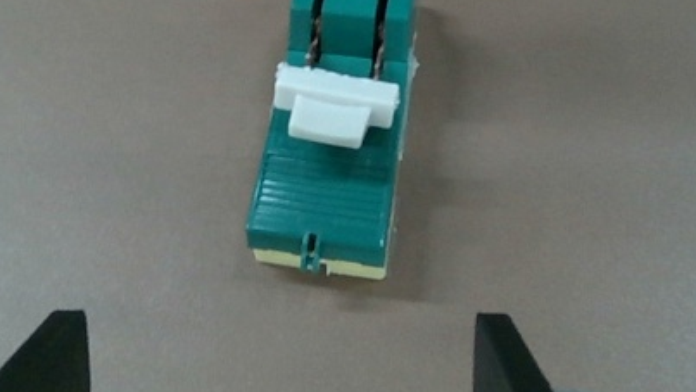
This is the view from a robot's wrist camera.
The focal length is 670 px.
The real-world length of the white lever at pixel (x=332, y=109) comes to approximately 37 mm.
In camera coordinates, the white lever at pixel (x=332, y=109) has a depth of 204 mm.
